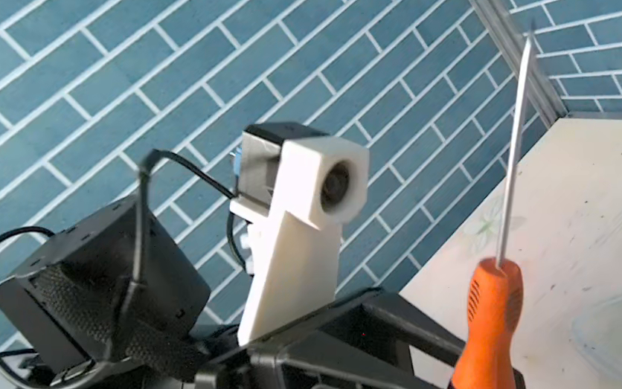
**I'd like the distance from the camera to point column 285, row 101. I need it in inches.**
Depth: 28.3 in.

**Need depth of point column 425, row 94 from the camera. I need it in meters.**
0.754 m.

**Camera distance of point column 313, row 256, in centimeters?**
It's 21.8 cm away.

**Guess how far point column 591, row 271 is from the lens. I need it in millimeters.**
Point column 591, row 271 sits about 485 mm away.

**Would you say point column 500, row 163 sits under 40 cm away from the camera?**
Nope.

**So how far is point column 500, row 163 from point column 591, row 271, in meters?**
I get 0.331 m.

